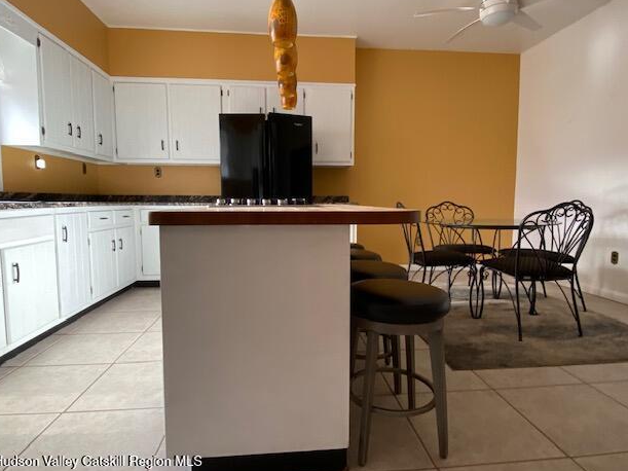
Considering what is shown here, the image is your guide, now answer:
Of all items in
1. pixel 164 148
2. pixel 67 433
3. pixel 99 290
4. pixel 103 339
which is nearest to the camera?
pixel 67 433

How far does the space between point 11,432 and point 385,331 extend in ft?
4.97

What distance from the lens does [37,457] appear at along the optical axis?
1.32 m

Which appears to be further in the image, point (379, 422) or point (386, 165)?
point (386, 165)

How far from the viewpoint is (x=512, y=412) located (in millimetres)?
1569

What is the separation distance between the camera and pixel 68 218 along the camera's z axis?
8.70 feet

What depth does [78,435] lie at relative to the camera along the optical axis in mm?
1434

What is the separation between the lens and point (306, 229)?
1.11m

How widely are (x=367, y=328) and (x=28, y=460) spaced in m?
1.28

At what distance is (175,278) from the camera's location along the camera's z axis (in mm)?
1085

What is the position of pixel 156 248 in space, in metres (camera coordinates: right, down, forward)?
(-1.67, 0.14, 3.95)

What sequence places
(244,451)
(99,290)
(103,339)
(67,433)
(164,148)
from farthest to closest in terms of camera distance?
(164,148), (99,290), (103,339), (67,433), (244,451)

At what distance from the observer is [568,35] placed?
3.87 meters

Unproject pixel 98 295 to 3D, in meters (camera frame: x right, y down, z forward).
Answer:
(-1.80, 0.50, 3.10)

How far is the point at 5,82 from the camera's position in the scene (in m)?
2.72

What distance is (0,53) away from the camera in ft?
8.68

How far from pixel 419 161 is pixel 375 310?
3872 mm

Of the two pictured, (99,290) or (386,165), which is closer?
(99,290)

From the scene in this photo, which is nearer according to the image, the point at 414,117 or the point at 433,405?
the point at 433,405

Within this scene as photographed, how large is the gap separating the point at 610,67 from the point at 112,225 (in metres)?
4.73

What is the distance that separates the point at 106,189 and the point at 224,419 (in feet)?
12.6

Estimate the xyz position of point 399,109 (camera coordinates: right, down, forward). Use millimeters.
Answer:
(1063, -1568, 4610)

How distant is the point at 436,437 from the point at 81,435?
53.6 inches
